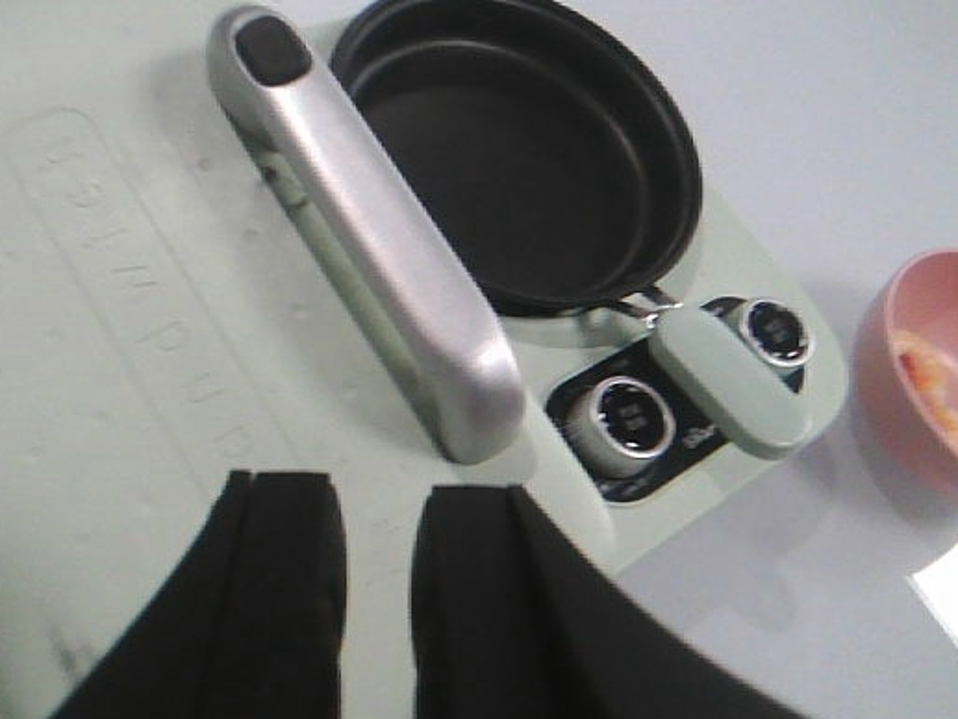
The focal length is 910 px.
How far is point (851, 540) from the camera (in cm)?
42.4
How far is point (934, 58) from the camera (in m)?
0.632
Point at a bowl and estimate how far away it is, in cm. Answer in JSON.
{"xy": [932, 365], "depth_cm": 46.8}
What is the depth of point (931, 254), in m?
0.441
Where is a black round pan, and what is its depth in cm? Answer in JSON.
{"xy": [538, 139], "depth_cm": 40.7}
